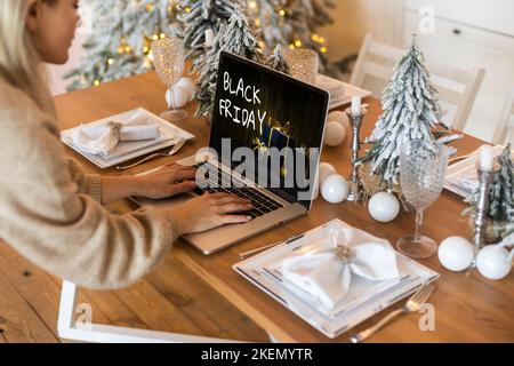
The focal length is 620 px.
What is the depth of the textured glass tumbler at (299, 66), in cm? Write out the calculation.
Opposite edges: (305, 48), (305, 82)
Real span ~ 9.6 cm
Span in pixels = 82 - 48 = 34 px
Distance = focal length * real span / span in pixels = 620 * 9.6 / 34 = 175.1 cm
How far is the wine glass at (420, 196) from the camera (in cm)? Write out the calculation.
Opposite edges: (427, 140), (412, 258)
Real span ~ 23.4 cm
Span in pixels = sqrt((427 - 412)**2 + (258 - 140)**2) = 119 px
Distance = focal length * real span / span in pixels = 620 * 23.4 / 119 = 121.9 cm
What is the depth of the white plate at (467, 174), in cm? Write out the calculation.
Opposite edges: (499, 144), (463, 197)
Real span ~ 15.5 cm
Span in pixels = sqrt((499 - 463)**2 + (197 - 144)**2) = 64 px
Distance = focal length * real span / span in pixels = 620 * 15.5 / 64 = 150.2 cm
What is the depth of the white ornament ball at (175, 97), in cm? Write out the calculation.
Opposite edges: (165, 97), (189, 97)
Real span ~ 7.5 cm
Span in pixels = 189 - 165 = 24 px
Distance = focal length * real span / span in pixels = 620 * 7.5 / 24 = 193.8 cm
